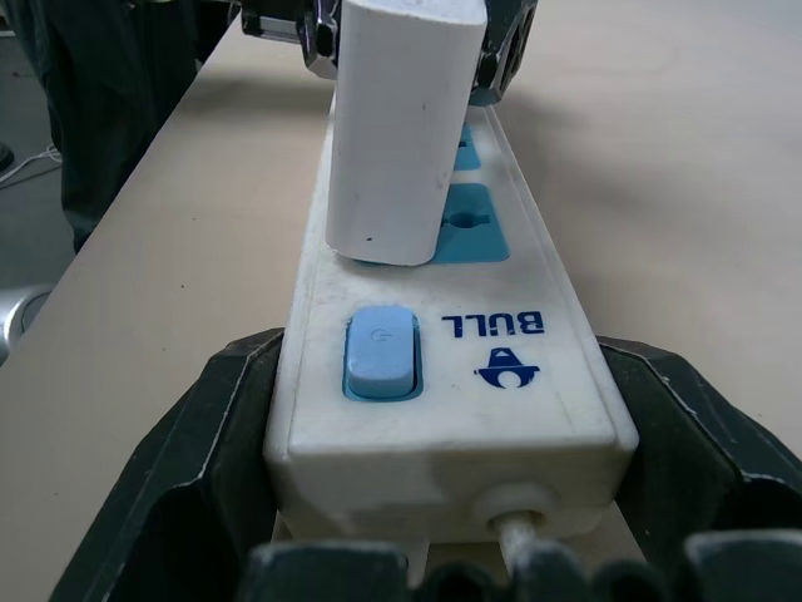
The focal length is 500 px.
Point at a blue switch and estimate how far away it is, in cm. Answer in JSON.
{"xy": [380, 351], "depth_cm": 7.6}
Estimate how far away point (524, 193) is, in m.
0.12
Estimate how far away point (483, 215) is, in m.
0.11
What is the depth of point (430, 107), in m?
0.08
